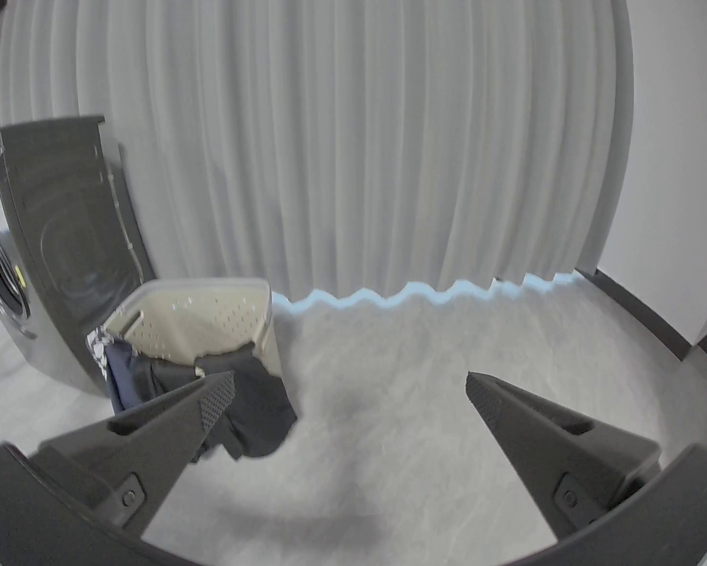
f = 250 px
depth from camera for point (141, 283)
A rough figure will do. Tell me briefly.
=> The distance from the camera to point (141, 283) is 78 cm.
For point (345, 301) and point (279, 78), whose distance to the camera is larger? Tell me briefly.
=> Of point (345, 301) and point (279, 78), the one sitting further away is point (345, 301).
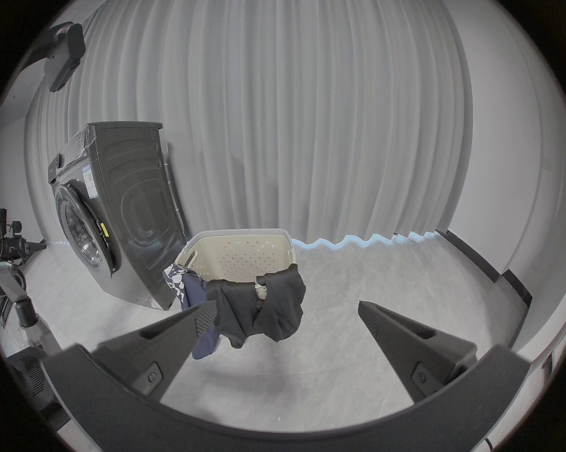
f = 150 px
depth from camera for point (285, 309)
A rough figure will do. Tell me briefly.
=> The distance from the camera to point (285, 309) is 39 cm.
For point (327, 230) and point (286, 146), whose distance to the camera is larger? Tell me briefly.
=> Of point (327, 230) and point (286, 146), the one sitting further away is point (327, 230).
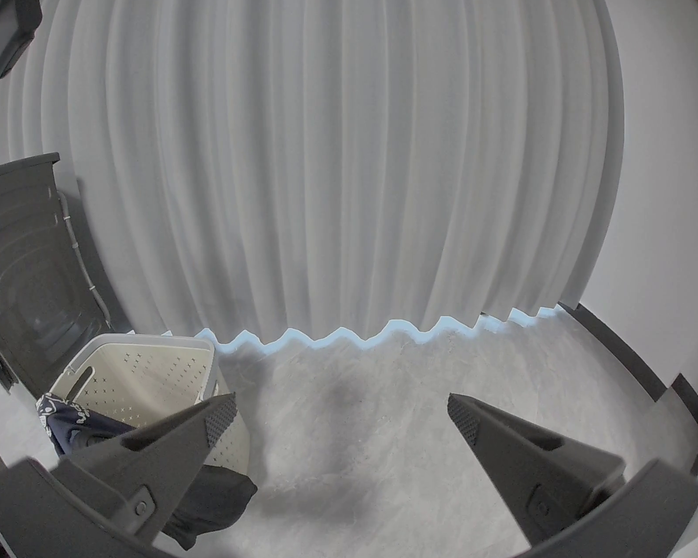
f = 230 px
depth from camera for point (360, 296)
A rough figure will do. Tell me briefly.
=> The distance from the camera to point (360, 296) is 82 cm.
For point (216, 244) and point (146, 388), whose distance to the camera is larger? Tell me briefly.
=> Of point (216, 244) and point (146, 388), the one sitting further away is point (216, 244).
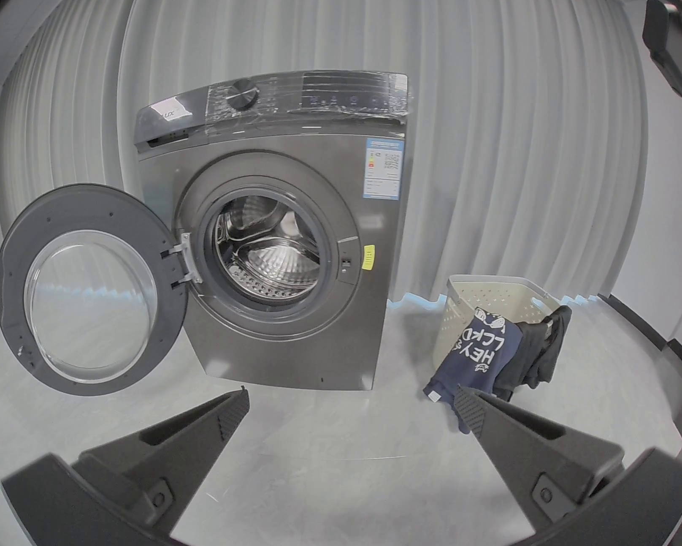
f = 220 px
depth from camera for point (412, 327)
A rough figure will do. Tell me briefly.
=> The distance from the camera to point (412, 327) is 99 cm.
For point (267, 254) and point (263, 86), whose distance to the camera is larger? Tell me briefly.
=> Of point (267, 254) and point (263, 86), the one sitting further away is point (267, 254).
